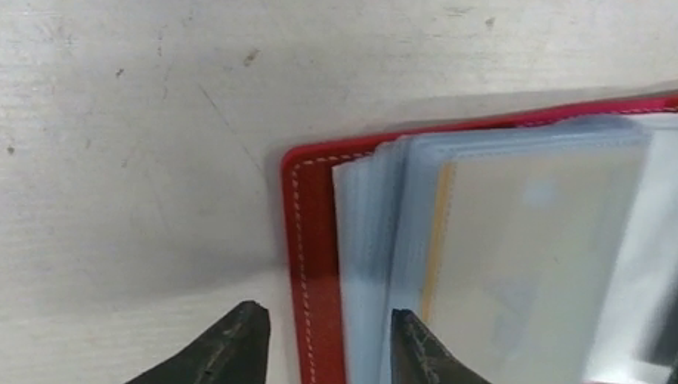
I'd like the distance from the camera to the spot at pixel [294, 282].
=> Somewhere near 16.5 cm.
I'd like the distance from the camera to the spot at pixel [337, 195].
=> Somewhere near 15.5 cm.
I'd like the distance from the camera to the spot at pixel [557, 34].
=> Somewhere near 15.4 cm.
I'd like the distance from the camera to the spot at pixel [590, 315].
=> Somewhere near 17.8 cm.
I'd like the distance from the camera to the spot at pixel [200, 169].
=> Somewhere near 14.5 cm.
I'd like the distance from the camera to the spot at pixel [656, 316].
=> Somewhere near 20.8 cm.
